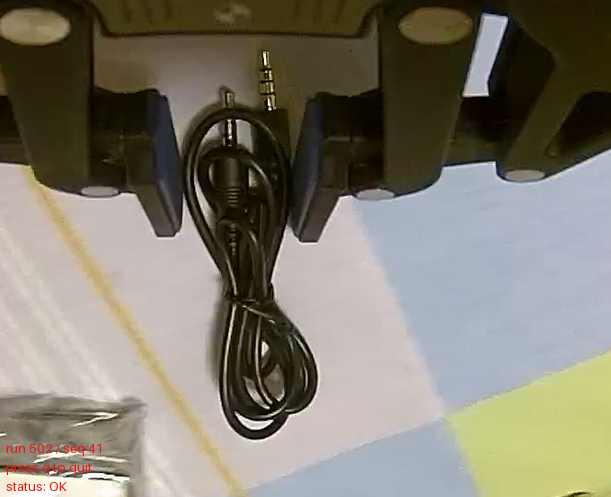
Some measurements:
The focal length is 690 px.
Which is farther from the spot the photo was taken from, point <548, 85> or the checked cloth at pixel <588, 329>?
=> checked cloth at pixel <588, 329>
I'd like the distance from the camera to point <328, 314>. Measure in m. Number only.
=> 0.188
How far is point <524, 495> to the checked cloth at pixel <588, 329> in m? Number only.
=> 0.062
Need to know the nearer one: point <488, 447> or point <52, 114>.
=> point <52, 114>
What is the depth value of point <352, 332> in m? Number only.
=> 0.190
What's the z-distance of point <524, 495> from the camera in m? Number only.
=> 0.211
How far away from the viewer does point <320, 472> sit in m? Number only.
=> 0.206
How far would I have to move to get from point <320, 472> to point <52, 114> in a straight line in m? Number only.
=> 0.156
